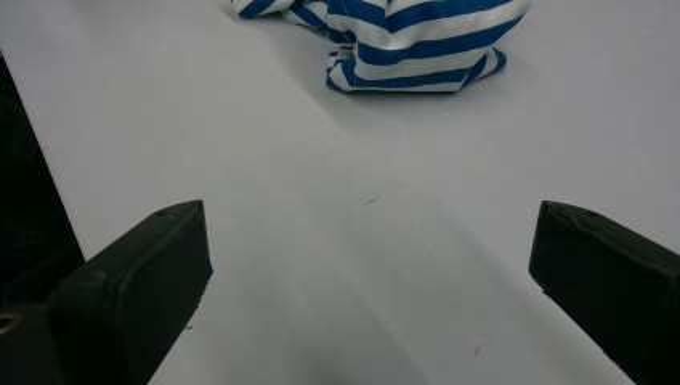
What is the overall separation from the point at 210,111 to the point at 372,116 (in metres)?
0.092

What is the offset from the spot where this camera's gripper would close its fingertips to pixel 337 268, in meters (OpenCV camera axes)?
(-0.010, 0.026, 0.037)

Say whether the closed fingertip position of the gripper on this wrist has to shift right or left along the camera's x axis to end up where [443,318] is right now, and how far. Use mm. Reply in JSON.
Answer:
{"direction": "right", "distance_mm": 33}

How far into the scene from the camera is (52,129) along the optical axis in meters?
0.181

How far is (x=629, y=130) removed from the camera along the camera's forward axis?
20.8 centimetres

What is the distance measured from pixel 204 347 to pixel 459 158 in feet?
0.491

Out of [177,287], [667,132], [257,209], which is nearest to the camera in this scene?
[177,287]

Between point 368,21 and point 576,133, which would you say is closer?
point 368,21

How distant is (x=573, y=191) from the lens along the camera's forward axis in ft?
0.591

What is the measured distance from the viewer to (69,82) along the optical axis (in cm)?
20.0

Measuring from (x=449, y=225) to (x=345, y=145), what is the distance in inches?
2.67

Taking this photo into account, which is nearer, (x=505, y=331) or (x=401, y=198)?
(x=505, y=331)

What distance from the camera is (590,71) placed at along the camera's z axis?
0.239 m

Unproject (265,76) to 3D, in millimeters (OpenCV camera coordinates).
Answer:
(-46, -72, 215)

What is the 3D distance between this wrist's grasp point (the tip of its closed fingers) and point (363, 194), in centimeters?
5.9

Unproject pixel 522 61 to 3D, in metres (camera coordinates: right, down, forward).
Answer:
(0.127, -0.090, 0.240)

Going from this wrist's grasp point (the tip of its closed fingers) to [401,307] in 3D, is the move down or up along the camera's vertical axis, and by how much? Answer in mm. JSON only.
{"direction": "down", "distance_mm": 40}

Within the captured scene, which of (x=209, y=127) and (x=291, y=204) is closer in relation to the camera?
(x=291, y=204)

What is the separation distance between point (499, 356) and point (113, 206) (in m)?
0.177

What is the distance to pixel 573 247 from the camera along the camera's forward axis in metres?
0.079

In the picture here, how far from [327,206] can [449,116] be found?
0.096 metres

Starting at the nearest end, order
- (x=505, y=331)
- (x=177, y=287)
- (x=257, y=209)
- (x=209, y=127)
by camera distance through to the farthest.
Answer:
1. (x=177, y=287)
2. (x=505, y=331)
3. (x=257, y=209)
4. (x=209, y=127)

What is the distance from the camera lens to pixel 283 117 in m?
0.196

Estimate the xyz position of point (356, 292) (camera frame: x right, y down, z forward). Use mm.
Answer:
(7, 42, 144)

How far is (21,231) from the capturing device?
153mm

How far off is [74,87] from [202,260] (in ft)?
0.599

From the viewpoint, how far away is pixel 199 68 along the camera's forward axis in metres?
0.215
